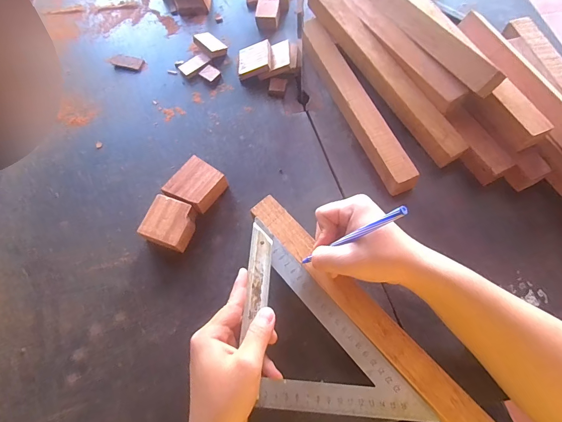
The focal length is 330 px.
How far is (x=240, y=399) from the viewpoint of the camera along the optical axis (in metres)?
0.286

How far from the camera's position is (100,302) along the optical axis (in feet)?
1.305

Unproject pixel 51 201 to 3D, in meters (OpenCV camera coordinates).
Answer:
(-0.316, -0.013, 0.460)

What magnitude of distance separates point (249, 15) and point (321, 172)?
1.122 feet

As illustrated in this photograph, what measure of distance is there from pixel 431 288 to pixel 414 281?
16mm

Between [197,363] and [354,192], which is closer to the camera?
[197,363]

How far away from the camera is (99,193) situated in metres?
0.461

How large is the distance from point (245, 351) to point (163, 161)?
29.4 centimetres

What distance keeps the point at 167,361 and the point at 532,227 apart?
453 millimetres

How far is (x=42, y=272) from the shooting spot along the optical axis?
418 mm

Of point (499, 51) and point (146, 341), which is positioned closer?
point (146, 341)

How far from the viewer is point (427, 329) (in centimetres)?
36.9

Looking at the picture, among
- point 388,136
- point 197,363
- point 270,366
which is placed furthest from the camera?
point 388,136

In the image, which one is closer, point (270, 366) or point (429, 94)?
point (270, 366)

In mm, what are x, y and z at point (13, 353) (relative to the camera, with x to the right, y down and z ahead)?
(-302, 161, 378)

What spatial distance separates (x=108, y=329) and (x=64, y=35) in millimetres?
515

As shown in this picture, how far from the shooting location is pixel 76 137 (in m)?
0.501

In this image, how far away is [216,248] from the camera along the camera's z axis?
0.418 meters

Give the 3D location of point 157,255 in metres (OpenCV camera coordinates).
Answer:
(-0.155, 0.056, 0.420)

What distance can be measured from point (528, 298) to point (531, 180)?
13.8cm

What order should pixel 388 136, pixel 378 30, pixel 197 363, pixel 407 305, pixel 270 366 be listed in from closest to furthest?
pixel 197 363 < pixel 270 366 < pixel 407 305 < pixel 388 136 < pixel 378 30

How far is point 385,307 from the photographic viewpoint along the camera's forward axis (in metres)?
0.380

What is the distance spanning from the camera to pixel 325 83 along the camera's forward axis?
1.694ft
